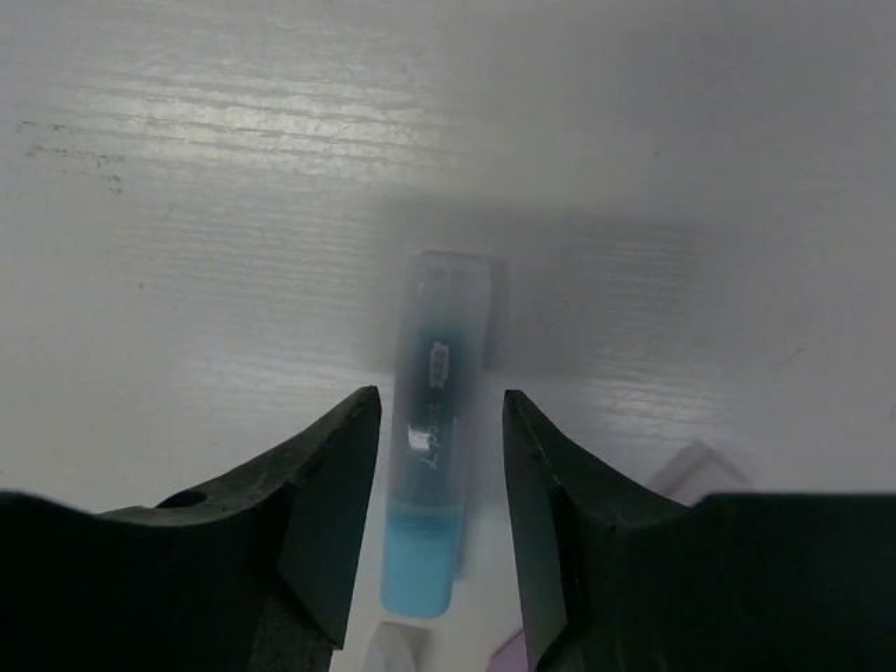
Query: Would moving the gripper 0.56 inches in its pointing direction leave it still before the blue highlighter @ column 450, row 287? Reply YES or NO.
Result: YES
